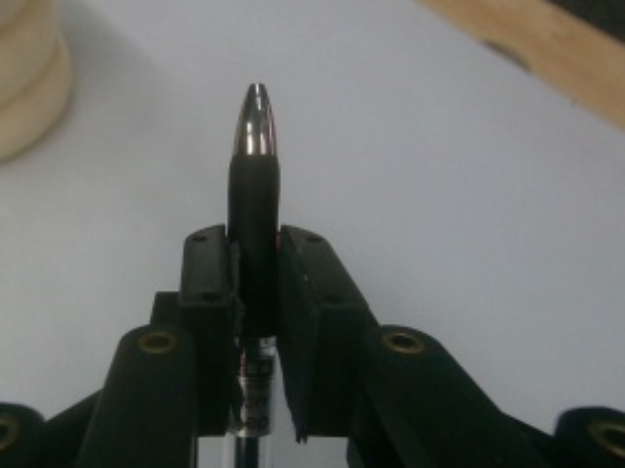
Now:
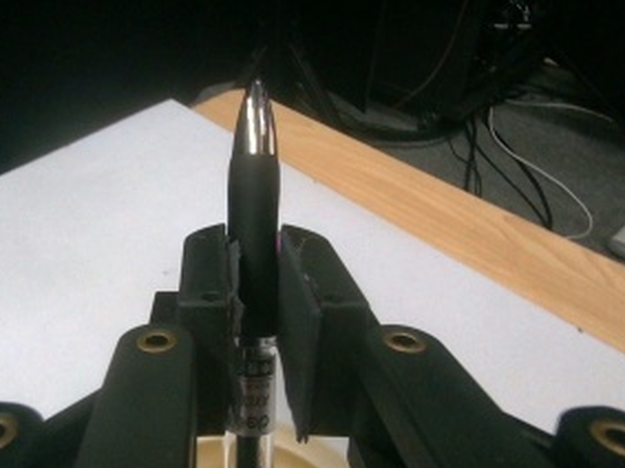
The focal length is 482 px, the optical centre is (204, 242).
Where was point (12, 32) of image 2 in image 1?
out of view
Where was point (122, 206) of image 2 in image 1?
out of view
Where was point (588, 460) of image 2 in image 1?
on the gripper
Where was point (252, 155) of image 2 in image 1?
moved
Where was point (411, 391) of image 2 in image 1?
on the gripper
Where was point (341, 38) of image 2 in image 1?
out of view
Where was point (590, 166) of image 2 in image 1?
out of view
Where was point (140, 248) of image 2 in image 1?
out of view
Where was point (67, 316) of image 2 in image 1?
out of view
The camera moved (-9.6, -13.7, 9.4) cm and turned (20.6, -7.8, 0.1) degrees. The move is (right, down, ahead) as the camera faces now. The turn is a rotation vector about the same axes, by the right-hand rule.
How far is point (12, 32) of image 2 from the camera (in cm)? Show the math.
Same point in image 1: out of view, so can't triangulate
Estimated depth ~ 52.7 cm
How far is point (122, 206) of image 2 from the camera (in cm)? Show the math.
Same point in image 1: out of view, so can't triangulate
Estimated depth ~ 38.7 cm
